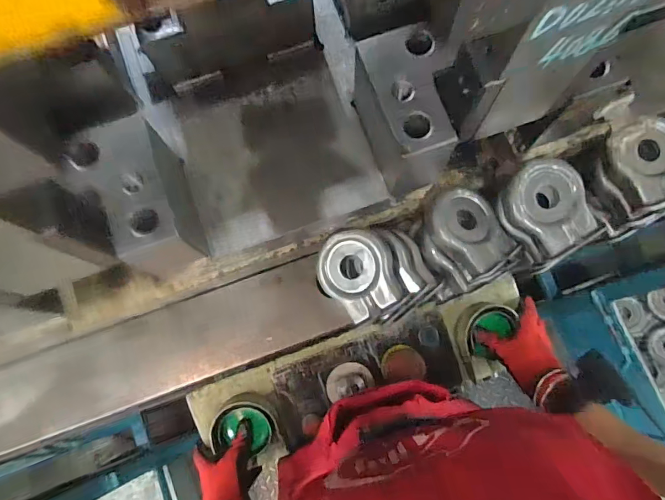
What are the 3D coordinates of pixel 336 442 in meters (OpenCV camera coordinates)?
(0.004, 0.213, 0.464)

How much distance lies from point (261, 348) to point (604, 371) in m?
0.443

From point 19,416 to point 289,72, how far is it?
0.577m

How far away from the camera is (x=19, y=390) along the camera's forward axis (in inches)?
22.90

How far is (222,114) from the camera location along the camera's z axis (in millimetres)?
535

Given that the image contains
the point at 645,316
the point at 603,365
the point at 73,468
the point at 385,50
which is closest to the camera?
the point at 385,50

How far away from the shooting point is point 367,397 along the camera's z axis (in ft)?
1.648

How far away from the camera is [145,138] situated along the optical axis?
0.422 metres

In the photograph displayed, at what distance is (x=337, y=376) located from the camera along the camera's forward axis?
1.933ft

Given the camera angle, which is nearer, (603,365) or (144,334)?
(603,365)

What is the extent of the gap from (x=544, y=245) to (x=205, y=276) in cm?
44.6

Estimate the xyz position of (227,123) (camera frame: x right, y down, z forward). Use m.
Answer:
(-0.125, -0.151, 0.533)

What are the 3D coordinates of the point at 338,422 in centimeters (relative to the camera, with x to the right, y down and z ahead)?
(0.7, 19.5, 47.3)

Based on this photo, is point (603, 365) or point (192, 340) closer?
point (603, 365)

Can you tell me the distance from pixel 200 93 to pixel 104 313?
0.313 meters

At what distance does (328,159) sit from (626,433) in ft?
1.425

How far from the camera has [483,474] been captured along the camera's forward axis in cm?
25.1

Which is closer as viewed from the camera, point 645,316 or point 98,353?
point 98,353

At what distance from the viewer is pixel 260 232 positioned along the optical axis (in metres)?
0.509

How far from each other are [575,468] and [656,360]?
0.897m

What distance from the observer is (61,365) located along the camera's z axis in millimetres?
591

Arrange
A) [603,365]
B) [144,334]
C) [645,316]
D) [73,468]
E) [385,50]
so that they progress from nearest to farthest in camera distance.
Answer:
[385,50], [603,365], [144,334], [645,316], [73,468]

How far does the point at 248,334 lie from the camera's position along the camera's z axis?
2.005 feet
